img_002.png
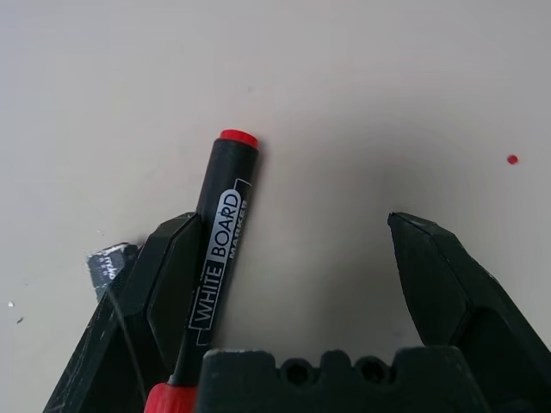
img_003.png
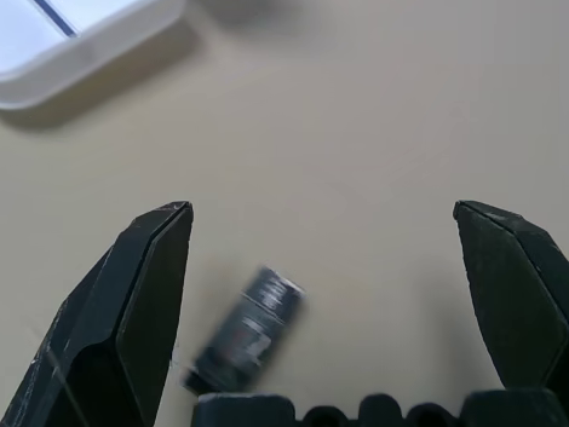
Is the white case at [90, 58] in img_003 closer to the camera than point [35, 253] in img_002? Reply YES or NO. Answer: NO.
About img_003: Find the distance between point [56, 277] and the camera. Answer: 6.0 inches.
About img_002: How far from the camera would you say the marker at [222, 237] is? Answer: 4.9 inches.
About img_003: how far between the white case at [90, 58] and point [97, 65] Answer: 0.2 inches.
